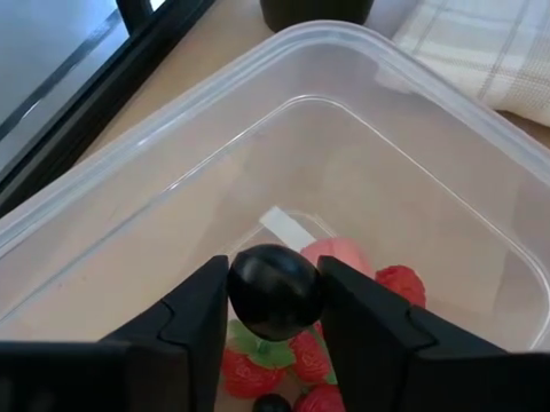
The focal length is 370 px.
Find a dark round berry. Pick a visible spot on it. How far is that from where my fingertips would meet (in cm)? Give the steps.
Where the fingertips would meet: pixel (270, 274), depth ≈ 11.0 cm
Dark round berry: pixel (275, 285), depth ≈ 8.9 cm
Forward = object depth − fingertip depth = 8.9 − 11.0 = -2.1 cm
Right of the fingertips ≈ -0.1 cm
Down from the fingertips ≈ -0.1 cm
Straight-line distance = √(forward² + right² + down²) = √((-2.1)² + (-0.1)² + (-0.1)²) = 2.1 cm
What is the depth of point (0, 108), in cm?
157.2
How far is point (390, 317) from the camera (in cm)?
6.9
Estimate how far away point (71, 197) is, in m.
0.12
